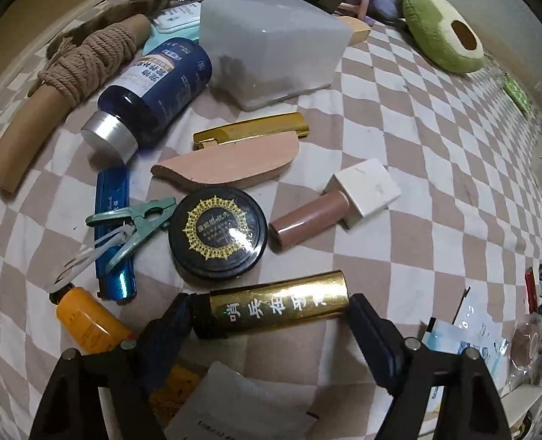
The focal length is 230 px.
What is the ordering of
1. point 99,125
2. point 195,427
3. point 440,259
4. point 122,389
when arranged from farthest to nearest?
point 440,259 → point 99,125 → point 195,427 → point 122,389

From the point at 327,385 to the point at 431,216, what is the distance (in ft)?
0.45

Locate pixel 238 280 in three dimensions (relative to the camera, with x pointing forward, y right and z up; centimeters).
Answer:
(11.6, -1.7, -3.2)

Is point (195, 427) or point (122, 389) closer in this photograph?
point (122, 389)

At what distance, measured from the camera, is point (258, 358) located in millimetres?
101

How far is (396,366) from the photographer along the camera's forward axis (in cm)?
5.9

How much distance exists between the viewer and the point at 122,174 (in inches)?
4.68

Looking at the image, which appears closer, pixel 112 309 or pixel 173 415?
pixel 173 415

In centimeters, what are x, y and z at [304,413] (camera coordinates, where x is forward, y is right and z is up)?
(9.0, 1.9, -10.3)

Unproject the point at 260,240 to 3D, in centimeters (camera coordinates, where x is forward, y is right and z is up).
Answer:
(10.8, -0.5, -0.9)

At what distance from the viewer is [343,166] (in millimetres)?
151

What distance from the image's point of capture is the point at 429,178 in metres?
0.16

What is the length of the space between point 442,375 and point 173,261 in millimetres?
132

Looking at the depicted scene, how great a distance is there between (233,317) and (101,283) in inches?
2.90

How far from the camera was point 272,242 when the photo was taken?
0.13m

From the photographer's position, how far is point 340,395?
97 millimetres

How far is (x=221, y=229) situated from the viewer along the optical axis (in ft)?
0.35

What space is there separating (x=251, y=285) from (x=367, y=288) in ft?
0.22

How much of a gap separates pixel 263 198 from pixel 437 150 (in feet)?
0.58

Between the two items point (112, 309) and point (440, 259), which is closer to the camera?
point (112, 309)

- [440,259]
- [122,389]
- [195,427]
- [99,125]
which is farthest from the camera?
[440,259]

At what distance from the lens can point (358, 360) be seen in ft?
0.35

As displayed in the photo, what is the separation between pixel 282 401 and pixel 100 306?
106 millimetres
